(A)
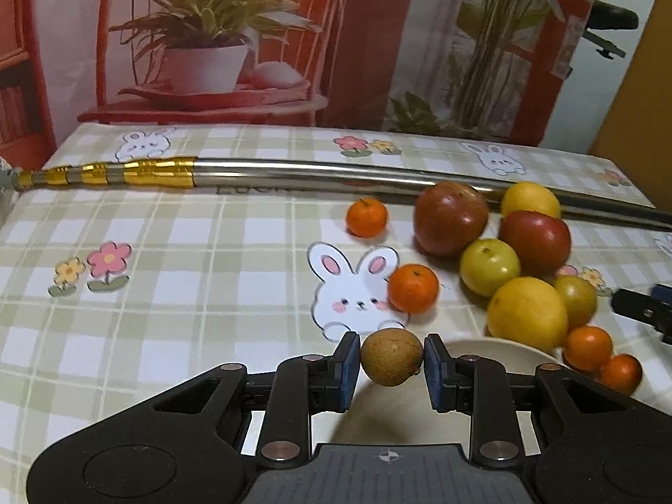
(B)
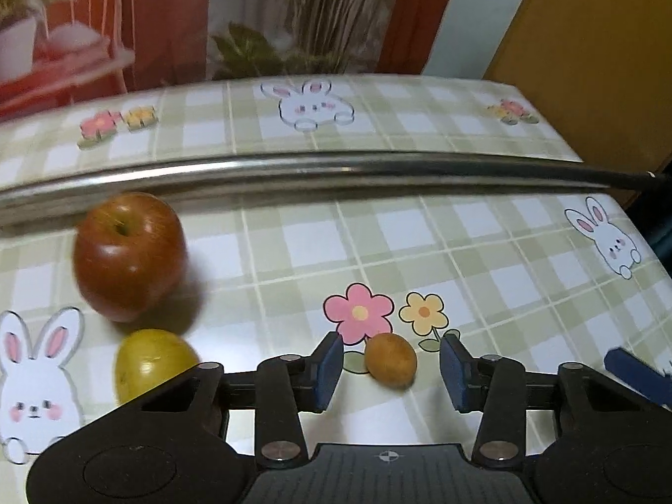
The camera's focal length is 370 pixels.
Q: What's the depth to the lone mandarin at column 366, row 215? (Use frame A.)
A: 12.0 in
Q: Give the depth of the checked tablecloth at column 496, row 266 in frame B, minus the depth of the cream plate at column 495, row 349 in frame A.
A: 1.4 in
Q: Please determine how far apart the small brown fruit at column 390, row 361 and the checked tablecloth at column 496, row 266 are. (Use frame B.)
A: 4.9 in
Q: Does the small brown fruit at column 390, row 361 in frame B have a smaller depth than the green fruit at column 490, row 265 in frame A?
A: Yep
